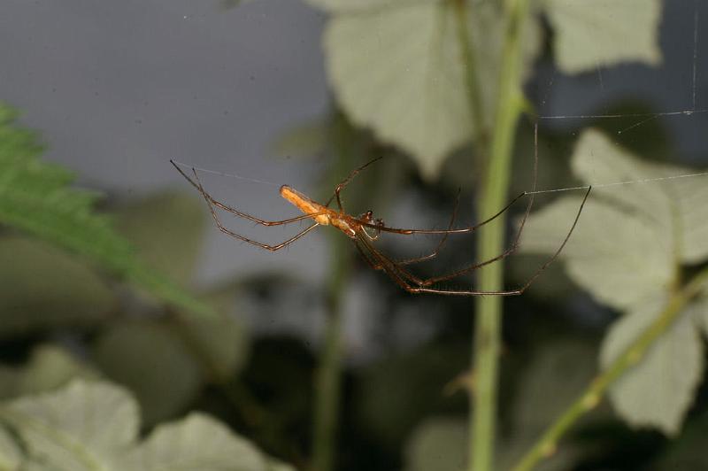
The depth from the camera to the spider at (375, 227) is 0.177 m.
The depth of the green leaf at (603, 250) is 0.171 m.
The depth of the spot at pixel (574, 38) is 0.169 m.
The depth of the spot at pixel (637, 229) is 0.168 m.
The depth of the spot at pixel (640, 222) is 0.167 m.
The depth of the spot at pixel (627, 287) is 0.170 m.
